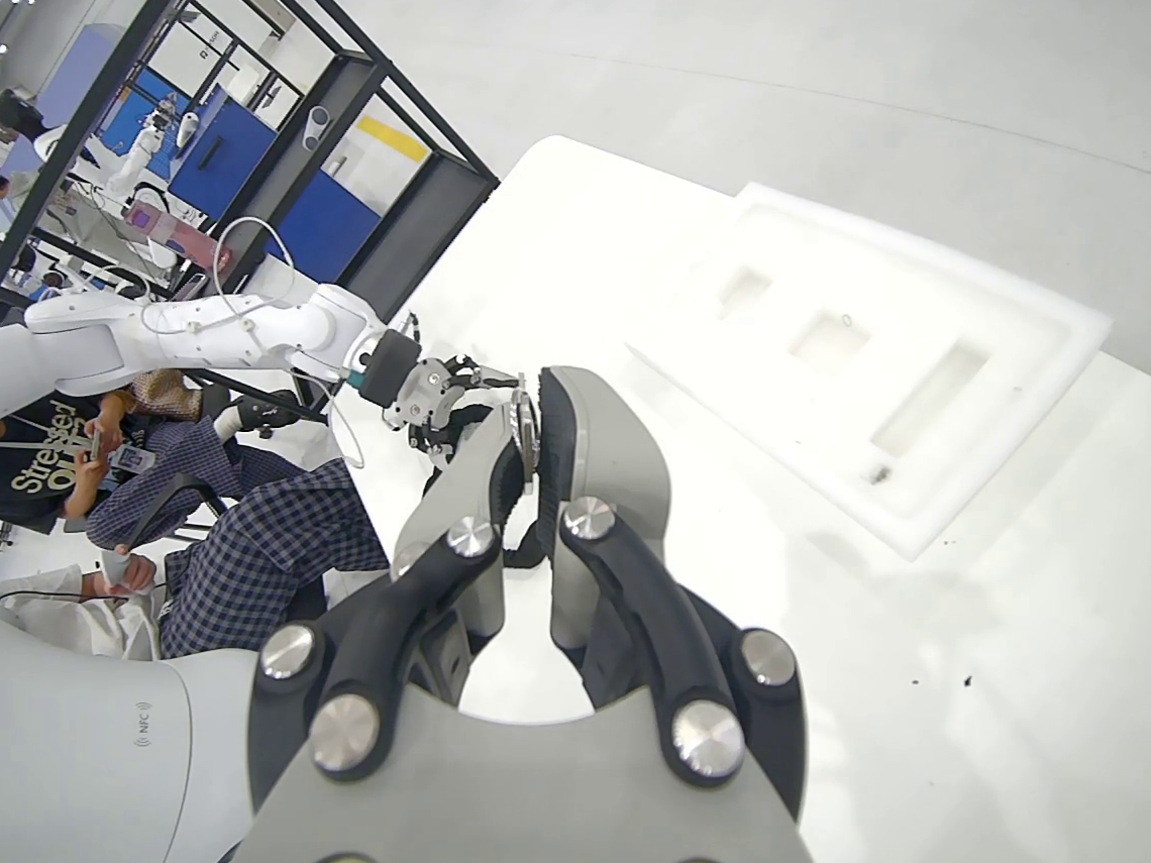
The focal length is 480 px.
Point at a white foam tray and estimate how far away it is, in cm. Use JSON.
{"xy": [885, 364], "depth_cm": 35.9}
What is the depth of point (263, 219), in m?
1.025
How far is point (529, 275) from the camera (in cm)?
66.8
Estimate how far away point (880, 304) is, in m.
0.372
